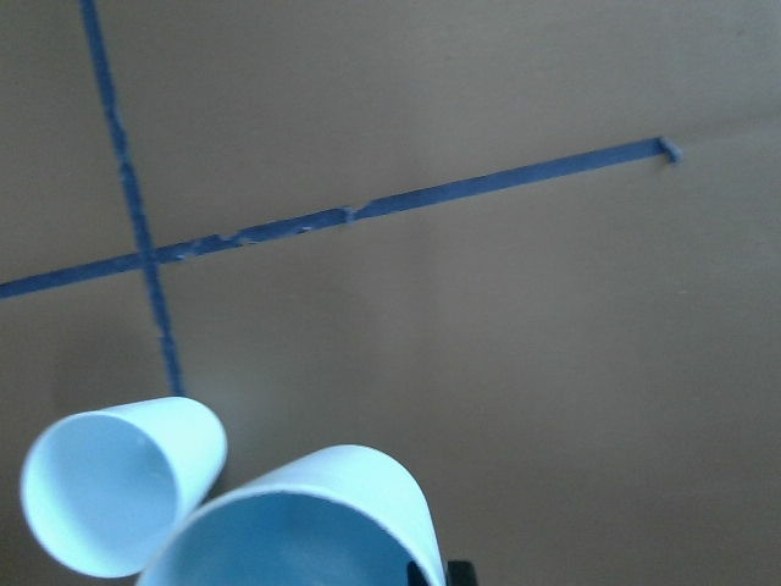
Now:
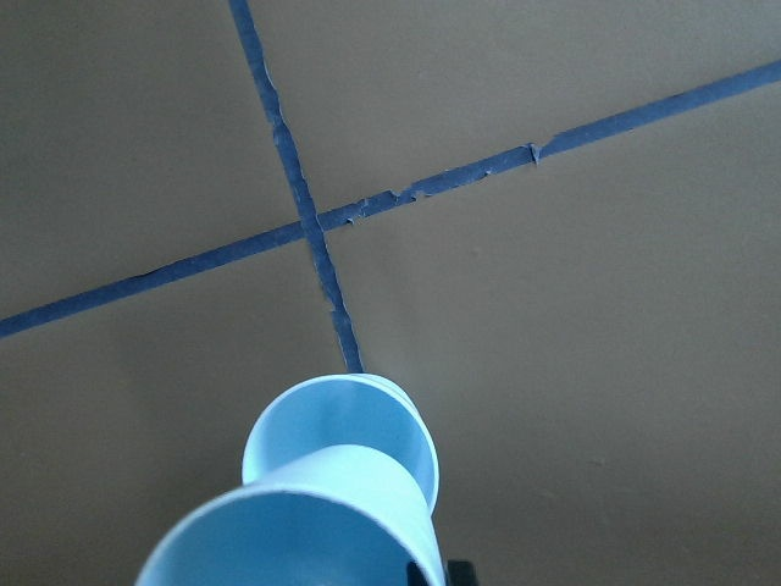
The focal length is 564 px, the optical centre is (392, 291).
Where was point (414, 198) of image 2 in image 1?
[240, 244]
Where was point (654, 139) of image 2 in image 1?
[455, 215]
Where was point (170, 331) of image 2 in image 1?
[17, 339]
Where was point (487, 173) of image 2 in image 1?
[306, 229]
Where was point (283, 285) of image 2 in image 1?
[119, 309]
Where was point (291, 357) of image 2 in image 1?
[120, 373]
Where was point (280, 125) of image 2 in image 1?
[126, 163]
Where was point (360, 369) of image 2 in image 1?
[179, 391]
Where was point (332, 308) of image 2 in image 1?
[160, 334]
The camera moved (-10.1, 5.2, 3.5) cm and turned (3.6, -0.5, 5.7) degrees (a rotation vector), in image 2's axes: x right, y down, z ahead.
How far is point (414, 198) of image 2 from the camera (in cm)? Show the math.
Same point in image 1: (240, 244)
Lens distortion: small
Corrected for the turn = (240, 244) rotated by (-3.6, 0.5, -5.7) degrees = (243, 295)
Disparity in x = 243 − 414 = -171 px
Pixels from centre = 243 − 392 = -149 px
Depth = (focal length × move right − pixels from centre × move ahead) ÷ disparity = (564 × (-10.1) − (-149) × 3.5) ÷ (-171) = (-5696.4 − (-521.5)) ÷ (-171) = -5174.9 ÷ (-171) = 30.3 cm
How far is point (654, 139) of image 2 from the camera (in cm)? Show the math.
Same point in image 1: (455, 215)
Lens distortion: small
Corrected for the turn = (455, 215) rotated by (-3.6, 0.5, -5.7) degrees = (453, 245)
Disparity in x = 453 − 654 = -201 px
Pixels from centre = 453 − 392 = 61 px
Depth = (focal length × move right − pixels from centre × move ahead) ÷ disparity = (564 × (-10.1) − 61 × 3.5) ÷ (-201) = (-5696.4 − 213.5) ÷ (-201) = -5909.9 ÷ (-201) = 29.4 cm
